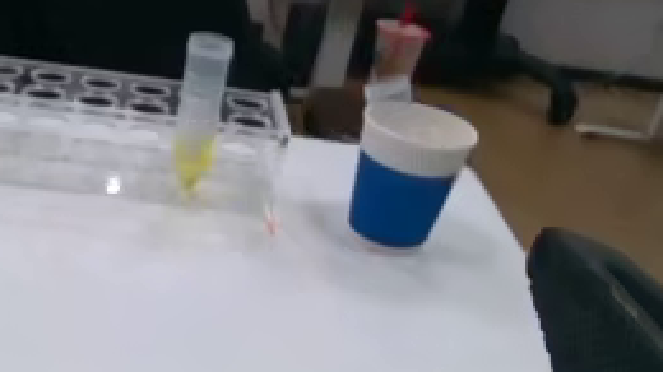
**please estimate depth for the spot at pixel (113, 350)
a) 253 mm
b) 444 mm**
b) 444 mm

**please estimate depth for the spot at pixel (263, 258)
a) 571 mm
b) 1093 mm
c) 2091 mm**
a) 571 mm

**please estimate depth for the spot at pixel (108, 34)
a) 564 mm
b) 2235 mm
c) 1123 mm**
c) 1123 mm

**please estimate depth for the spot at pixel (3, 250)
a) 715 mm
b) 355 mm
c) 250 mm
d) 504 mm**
d) 504 mm

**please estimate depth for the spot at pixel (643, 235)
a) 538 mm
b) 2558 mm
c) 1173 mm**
b) 2558 mm

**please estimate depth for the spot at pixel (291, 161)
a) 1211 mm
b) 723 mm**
b) 723 mm

